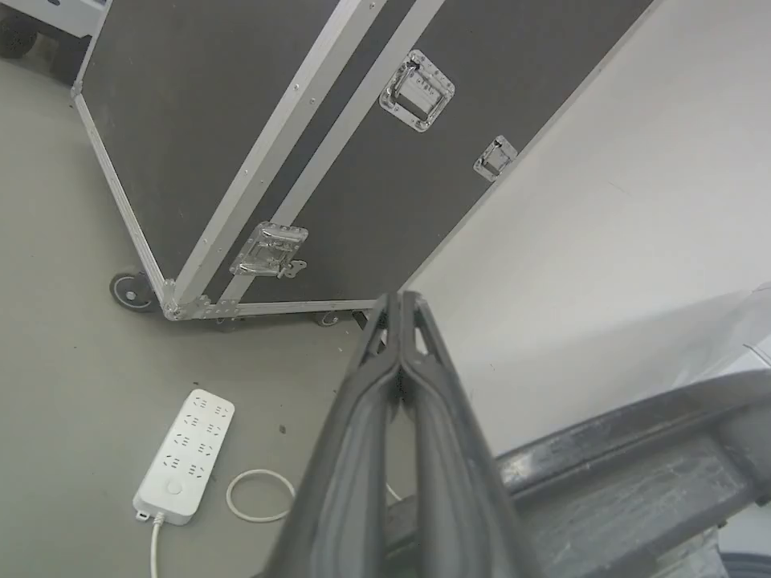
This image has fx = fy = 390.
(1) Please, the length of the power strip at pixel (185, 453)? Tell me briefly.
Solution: It's about 10 inches long.
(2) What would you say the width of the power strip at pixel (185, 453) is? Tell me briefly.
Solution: It measures about 4 inches.
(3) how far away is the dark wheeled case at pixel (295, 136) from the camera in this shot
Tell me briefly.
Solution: I'd say 26 inches.
